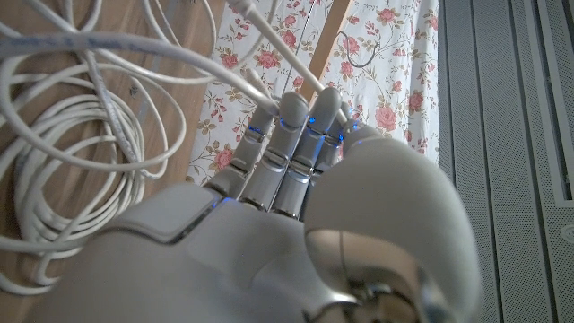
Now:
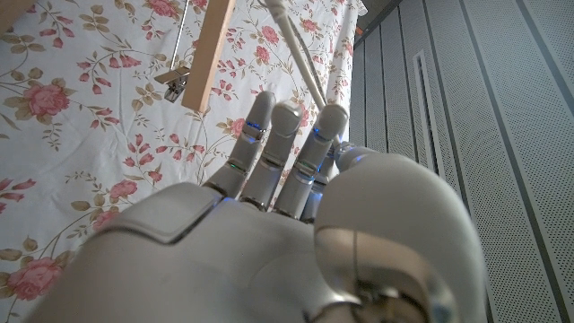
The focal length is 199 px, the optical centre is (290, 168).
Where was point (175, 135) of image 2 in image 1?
hidden
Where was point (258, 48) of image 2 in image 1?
[342, 64]
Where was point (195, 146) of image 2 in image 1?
hidden
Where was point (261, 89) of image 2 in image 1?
[350, 104]
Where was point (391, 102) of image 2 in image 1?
[486, 53]
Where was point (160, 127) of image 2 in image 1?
hidden
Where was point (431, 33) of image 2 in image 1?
out of view
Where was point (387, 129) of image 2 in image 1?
[480, 88]
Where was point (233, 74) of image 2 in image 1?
hidden
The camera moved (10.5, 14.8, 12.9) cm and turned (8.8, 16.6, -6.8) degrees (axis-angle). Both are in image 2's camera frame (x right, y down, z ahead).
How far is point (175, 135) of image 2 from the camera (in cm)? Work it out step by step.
Match in image 1: hidden, so can't triangulate
Depth by eye ≈ 47.0 cm
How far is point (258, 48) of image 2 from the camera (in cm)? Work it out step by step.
Match in image 1: (342, 64)
Lens distortion: small, but non-square pixels can throw off triangulation
Depth by eye ≈ 65.4 cm
